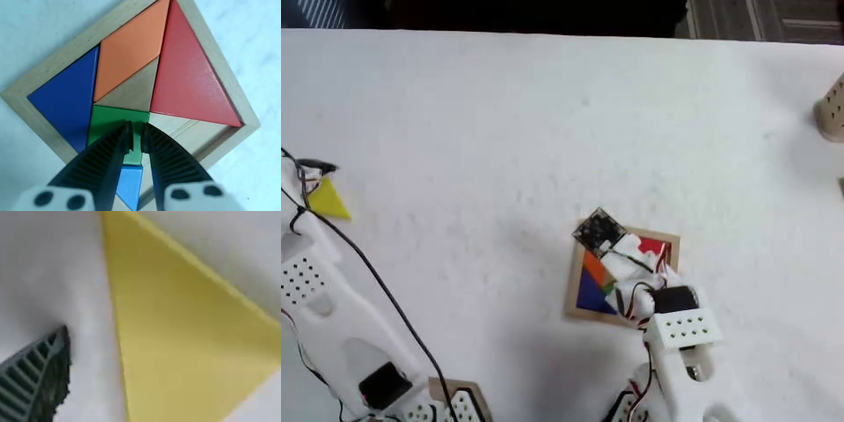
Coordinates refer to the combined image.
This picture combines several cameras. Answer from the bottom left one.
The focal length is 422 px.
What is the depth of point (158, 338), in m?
0.120
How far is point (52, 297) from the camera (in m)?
0.116
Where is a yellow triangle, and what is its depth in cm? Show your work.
Position in the image: (186, 333)
Opposite edges: (117, 339), (274, 319)
Size in the image = √((274 − 117)² + (339 − 319)²) = 158 px
Physical size ≈ 4.5 cm
Depth = focal length × physical size / size in the image = 422 × 4.5 / 158 = 12.0 cm
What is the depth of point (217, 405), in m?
0.129
